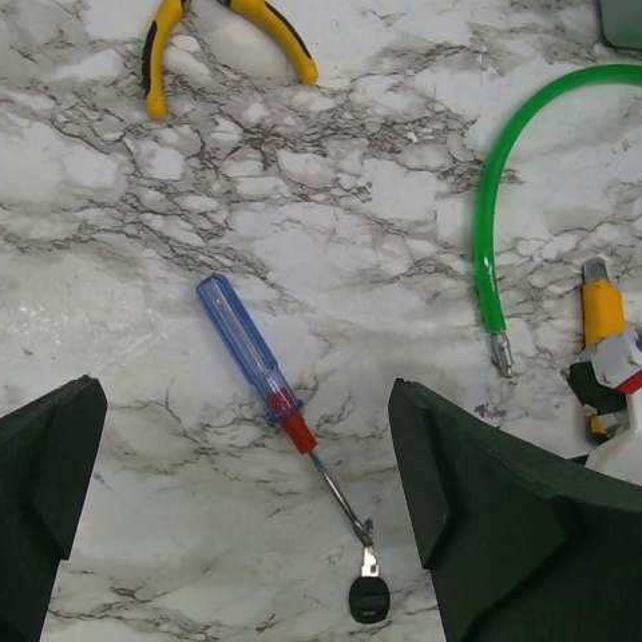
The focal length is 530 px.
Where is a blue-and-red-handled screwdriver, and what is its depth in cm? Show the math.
Location: (254, 357)
Endpoints: (208, 279), (363, 546)
Span in pixels = √((363 - 208)² + (546 - 279)²) = 309 px
Actual span ≈ 19.6 cm
Depth = focal length · actual span / span in pixels = 530 · 19.6 / 309 = 33.6 cm
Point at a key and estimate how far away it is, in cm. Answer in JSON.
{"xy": [369, 591], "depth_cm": 33.1}
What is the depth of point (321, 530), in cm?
33.2
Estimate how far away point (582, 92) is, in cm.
40.3
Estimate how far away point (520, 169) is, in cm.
38.5
